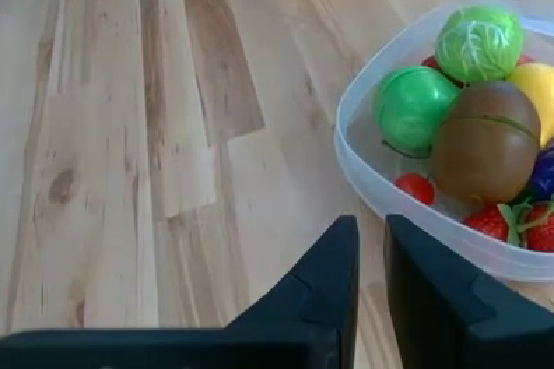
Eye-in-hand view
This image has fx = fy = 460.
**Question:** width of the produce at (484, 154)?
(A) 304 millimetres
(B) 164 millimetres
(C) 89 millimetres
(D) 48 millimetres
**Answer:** D

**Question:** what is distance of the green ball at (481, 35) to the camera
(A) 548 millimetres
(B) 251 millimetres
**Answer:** B

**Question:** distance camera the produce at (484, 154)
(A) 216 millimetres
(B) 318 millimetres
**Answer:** A

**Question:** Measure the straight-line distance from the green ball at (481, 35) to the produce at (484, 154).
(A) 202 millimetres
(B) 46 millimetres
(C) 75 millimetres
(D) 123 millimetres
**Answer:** C

